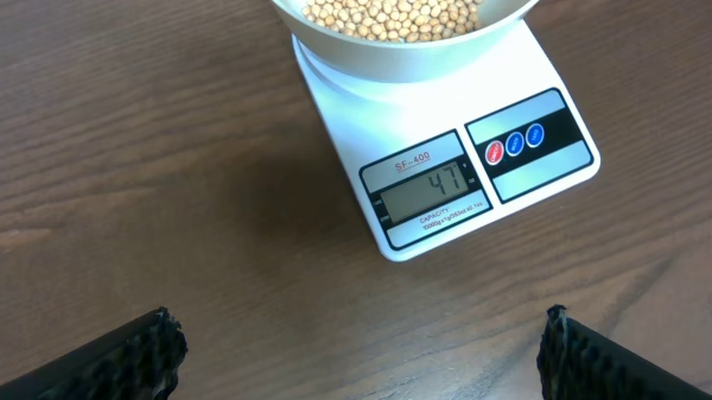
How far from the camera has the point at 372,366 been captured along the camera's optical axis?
0.748ft

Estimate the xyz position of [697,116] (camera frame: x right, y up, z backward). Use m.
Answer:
(0.234, 0.057, -0.258)

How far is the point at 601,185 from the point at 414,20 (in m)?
0.16

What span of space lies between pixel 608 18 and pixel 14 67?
1.458 feet

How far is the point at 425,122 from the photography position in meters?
0.24

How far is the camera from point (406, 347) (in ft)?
0.75

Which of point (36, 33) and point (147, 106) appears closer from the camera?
point (147, 106)

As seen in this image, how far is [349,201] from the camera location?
0.832 ft

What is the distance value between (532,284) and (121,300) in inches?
10.15

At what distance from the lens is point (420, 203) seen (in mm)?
233

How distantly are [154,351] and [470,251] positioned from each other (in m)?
0.19

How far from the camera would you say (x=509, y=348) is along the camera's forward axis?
227 mm

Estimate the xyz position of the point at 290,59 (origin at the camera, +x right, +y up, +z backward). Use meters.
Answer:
(-0.048, 0.102, -0.283)

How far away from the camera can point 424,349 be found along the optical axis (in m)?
0.23

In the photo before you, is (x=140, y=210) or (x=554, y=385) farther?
(x=140, y=210)

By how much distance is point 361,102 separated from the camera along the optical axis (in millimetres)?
245

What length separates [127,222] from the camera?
0.26 metres

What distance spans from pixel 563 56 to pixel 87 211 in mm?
349

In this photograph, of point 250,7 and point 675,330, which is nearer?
point 675,330

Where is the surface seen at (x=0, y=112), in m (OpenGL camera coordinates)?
(-0.258, 0.064, -0.282)

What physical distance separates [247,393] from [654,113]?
32.3 cm

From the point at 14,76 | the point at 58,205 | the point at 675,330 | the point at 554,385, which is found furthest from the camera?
the point at 14,76

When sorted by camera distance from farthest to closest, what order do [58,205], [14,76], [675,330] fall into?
1. [14,76]
2. [58,205]
3. [675,330]
